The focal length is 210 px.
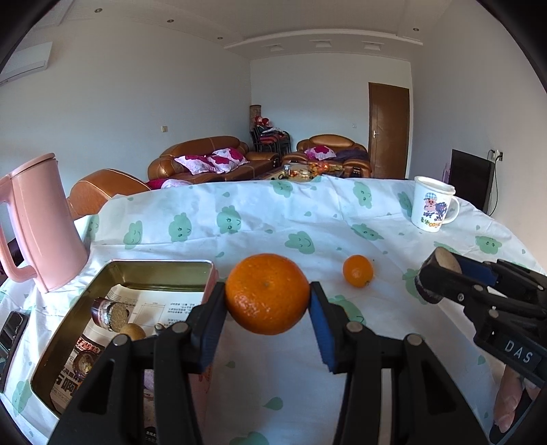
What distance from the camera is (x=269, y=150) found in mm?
3929

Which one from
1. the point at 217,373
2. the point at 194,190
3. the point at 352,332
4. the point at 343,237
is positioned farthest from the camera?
the point at 194,190

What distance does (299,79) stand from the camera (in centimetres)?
350.8

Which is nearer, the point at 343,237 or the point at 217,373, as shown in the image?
the point at 217,373

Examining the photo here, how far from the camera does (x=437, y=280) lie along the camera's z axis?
0.102 m

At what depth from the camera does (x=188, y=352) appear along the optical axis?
6.5cm

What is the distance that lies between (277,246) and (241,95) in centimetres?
457.2

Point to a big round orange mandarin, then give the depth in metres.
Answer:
(267, 293), 0.097 metres

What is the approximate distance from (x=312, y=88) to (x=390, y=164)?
7.428 feet

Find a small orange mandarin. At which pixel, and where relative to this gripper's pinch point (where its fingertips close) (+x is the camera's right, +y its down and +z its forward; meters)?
(358, 271), offset (0.103, 0.007, 0.088)

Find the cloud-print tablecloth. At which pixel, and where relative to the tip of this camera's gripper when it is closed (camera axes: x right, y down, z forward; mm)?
[308, 212], offset (77, -76, 261)

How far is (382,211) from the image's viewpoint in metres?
0.404

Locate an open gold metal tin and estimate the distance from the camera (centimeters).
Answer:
(161, 270), 21.5 centimeters

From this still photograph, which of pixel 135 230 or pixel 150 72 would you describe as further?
pixel 150 72

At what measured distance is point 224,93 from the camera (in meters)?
3.250

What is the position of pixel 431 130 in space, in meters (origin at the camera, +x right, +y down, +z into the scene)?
(2.830, -1.780, 2.431)

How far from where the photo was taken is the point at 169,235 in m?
0.345

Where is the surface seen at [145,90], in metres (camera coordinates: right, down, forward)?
(-1.581, -1.862, 1.885)

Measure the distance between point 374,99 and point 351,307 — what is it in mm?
4598

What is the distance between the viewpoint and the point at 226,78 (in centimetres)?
317.3

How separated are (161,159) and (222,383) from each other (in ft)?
8.996
